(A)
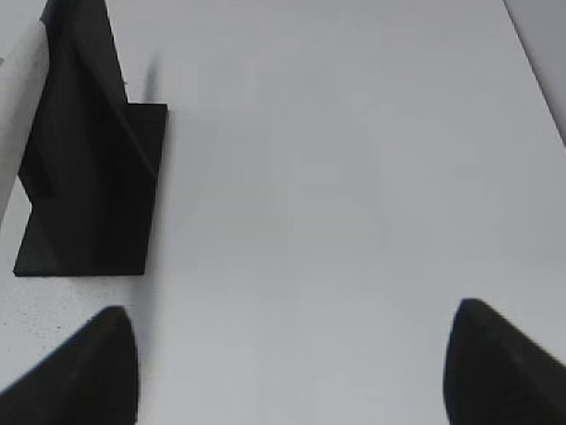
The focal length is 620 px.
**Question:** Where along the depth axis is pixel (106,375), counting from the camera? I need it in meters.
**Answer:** 0.102

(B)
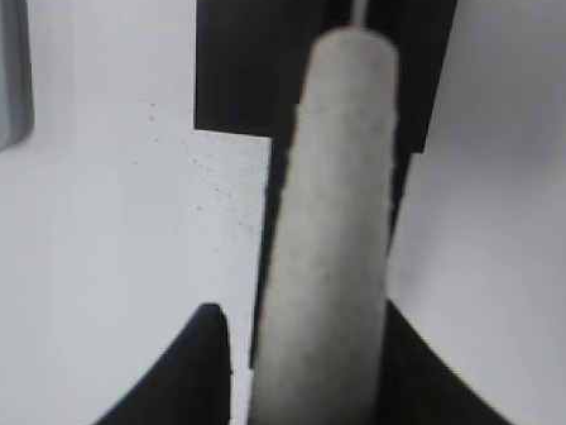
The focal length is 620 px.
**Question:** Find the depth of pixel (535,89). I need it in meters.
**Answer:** 0.204

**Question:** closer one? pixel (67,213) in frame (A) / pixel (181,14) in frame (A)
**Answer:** pixel (67,213) in frame (A)

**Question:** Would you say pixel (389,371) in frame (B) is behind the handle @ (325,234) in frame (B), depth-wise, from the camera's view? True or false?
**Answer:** true

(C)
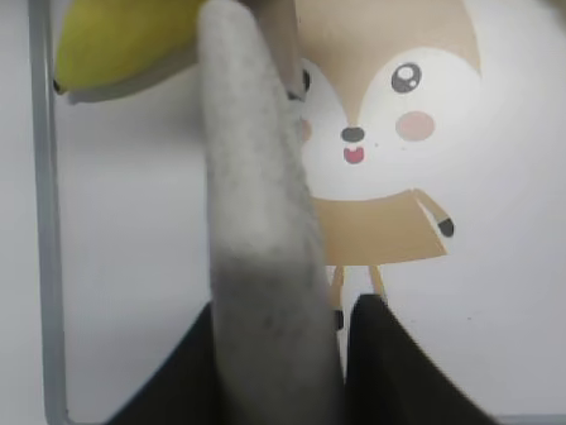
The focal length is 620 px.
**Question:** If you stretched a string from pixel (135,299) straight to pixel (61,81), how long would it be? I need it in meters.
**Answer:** 0.080

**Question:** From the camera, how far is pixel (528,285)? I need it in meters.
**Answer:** 0.214

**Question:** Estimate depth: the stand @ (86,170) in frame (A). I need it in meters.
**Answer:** 0.374

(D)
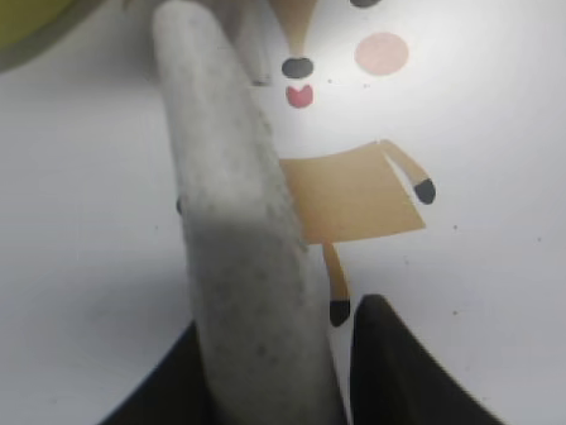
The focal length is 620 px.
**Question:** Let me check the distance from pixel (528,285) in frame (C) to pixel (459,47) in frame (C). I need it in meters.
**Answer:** 0.086

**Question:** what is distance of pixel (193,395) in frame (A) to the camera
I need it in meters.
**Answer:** 0.346

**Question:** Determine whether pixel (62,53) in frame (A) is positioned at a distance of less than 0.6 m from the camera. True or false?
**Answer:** true

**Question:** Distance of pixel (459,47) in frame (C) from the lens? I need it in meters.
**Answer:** 0.215

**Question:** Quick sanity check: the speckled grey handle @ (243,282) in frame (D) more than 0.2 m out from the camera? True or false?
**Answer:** false

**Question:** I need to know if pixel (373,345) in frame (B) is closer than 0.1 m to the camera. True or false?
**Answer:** true

